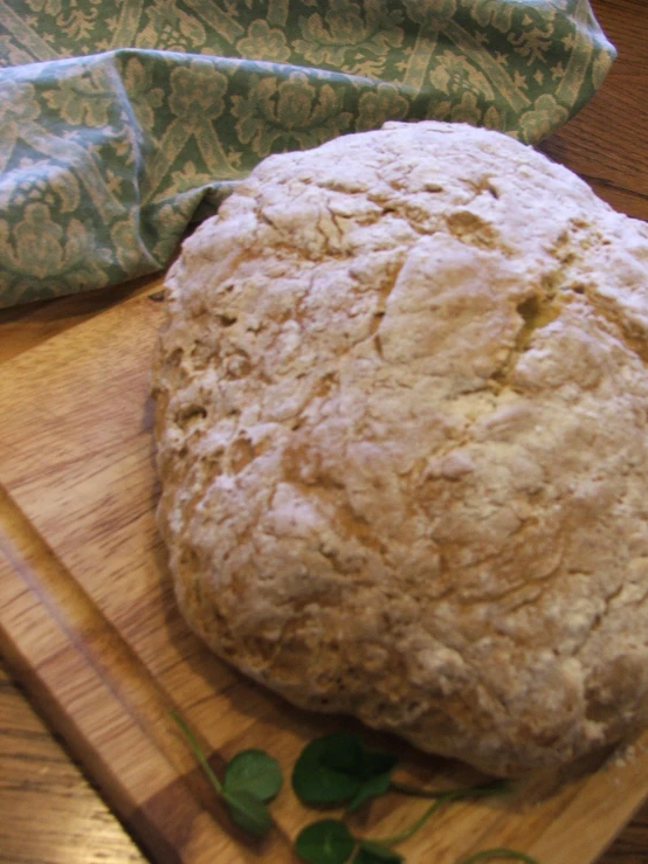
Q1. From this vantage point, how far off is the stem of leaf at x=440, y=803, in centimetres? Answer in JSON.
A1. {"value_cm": 31.8}

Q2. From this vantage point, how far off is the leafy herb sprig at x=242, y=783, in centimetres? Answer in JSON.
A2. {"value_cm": 31.6}

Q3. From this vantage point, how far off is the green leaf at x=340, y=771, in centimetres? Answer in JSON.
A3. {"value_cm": 31.7}

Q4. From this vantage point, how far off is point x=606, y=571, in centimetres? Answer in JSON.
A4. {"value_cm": 30.5}

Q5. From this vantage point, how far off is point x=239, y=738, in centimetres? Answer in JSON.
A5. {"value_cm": 32.9}

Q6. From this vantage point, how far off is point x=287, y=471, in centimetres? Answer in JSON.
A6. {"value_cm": 31.2}

